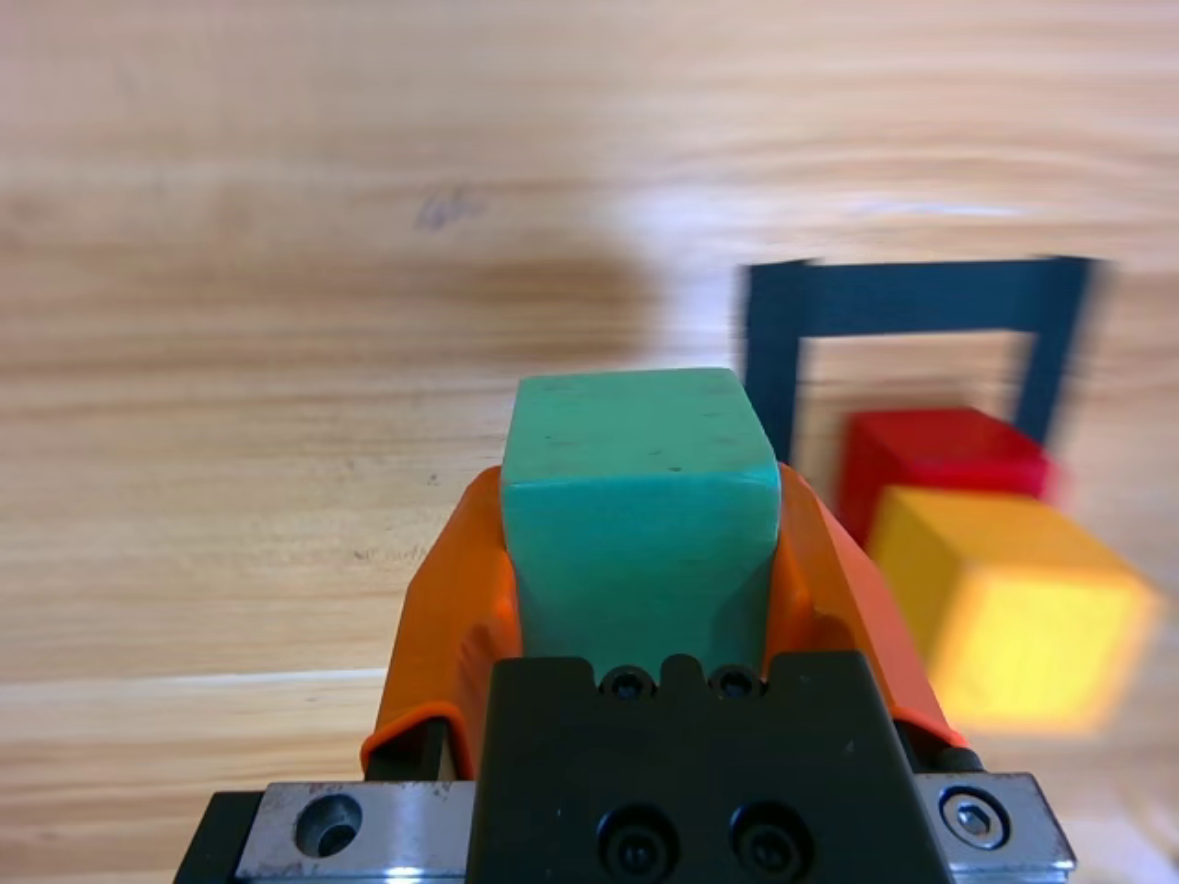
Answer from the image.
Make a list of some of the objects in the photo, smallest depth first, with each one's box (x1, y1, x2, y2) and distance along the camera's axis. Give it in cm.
1. yellow block: [870, 488, 1161, 733]; 14.6 cm
2. red block: [836, 409, 1054, 545]; 18.7 cm

